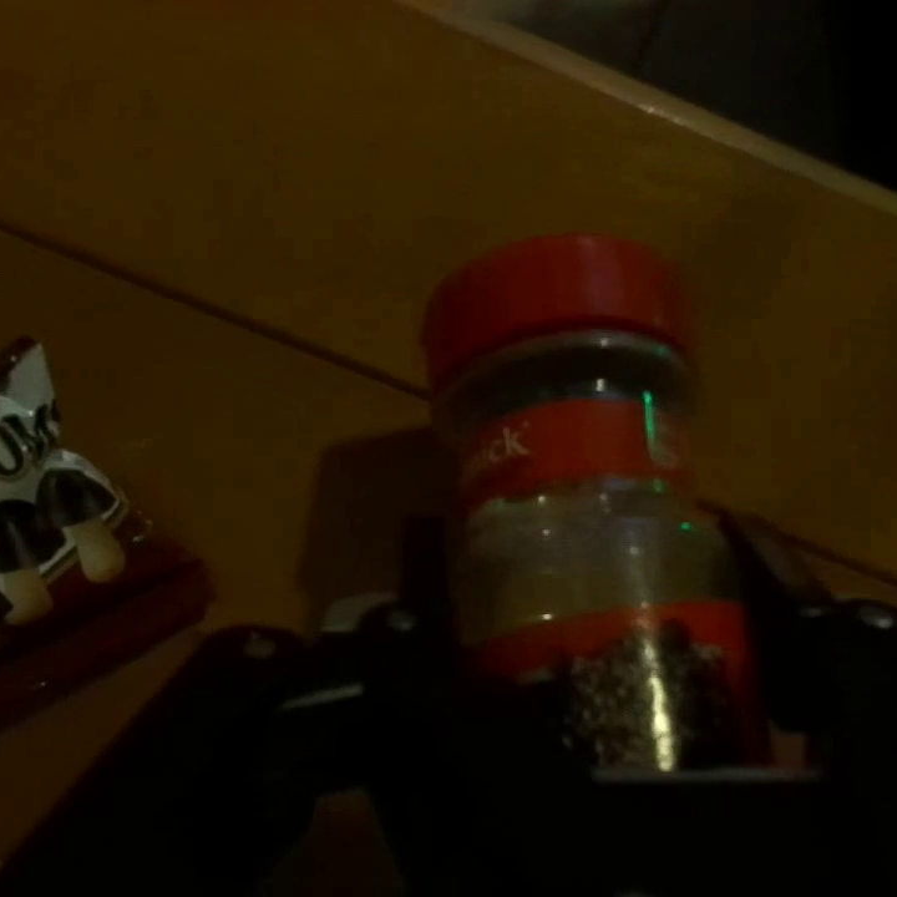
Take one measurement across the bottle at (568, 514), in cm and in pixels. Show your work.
Real span ≈ 3.9 cm
Edges: (457, 536), (692, 491)
Apparent span = √((692 - 457)² + (536 - 491)²) = 239 px
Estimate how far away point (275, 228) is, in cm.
21.7
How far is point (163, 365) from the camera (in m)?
0.225
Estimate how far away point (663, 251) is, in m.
0.218
